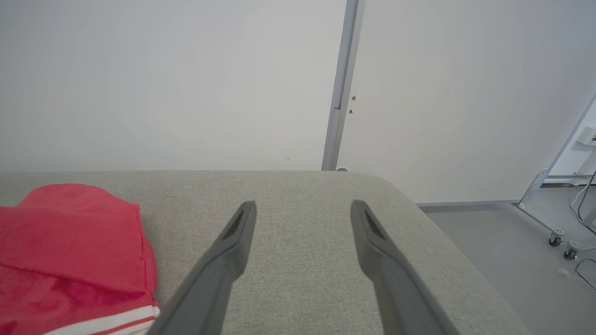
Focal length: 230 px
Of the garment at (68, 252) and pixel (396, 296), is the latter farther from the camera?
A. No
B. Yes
A
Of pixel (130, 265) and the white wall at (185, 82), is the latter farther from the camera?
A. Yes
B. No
A
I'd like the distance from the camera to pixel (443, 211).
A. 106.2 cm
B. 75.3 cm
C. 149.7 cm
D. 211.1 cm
A
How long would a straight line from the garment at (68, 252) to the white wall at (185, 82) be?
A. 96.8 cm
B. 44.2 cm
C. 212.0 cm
B
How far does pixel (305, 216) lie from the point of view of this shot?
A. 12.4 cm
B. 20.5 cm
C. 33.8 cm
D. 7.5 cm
C
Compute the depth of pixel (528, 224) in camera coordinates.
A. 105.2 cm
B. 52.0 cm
A
